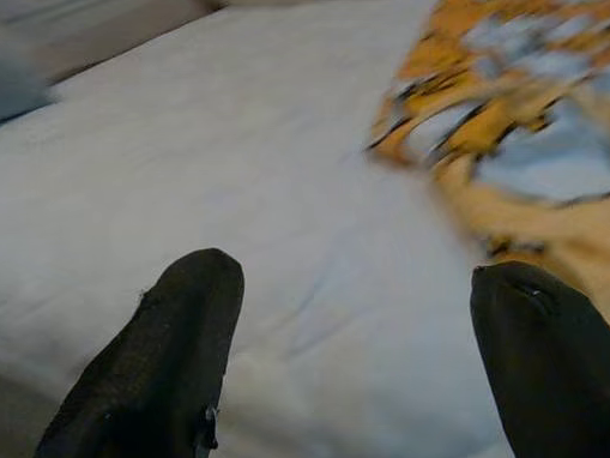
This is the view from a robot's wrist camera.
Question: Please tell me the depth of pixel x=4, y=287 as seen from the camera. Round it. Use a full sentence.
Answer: Pixel x=4, y=287 lies at roughly 48cm from the camera.

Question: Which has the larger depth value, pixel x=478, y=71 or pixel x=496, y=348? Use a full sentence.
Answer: Between pixel x=478, y=71 and pixel x=496, y=348, the one lying at greater depth is pixel x=478, y=71.

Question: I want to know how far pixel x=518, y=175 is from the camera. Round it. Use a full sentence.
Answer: The distance between the lens and pixel x=518, y=175 is 39cm.

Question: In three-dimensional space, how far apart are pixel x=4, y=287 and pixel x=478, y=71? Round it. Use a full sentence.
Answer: The real-world distance between pixel x=4, y=287 and pixel x=478, y=71 is approximately 59cm.

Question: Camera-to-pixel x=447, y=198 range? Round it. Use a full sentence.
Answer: From the lens, pixel x=447, y=198 is about 41cm away.

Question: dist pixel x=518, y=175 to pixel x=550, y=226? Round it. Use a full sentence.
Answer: The real-world distance between pixel x=518, y=175 and pixel x=550, y=226 is approximately 6cm.

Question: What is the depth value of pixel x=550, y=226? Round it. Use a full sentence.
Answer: Pixel x=550, y=226 lies at roughly 34cm from the camera.

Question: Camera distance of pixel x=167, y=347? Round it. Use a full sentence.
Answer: The distance between the lens and pixel x=167, y=347 is 7cm.

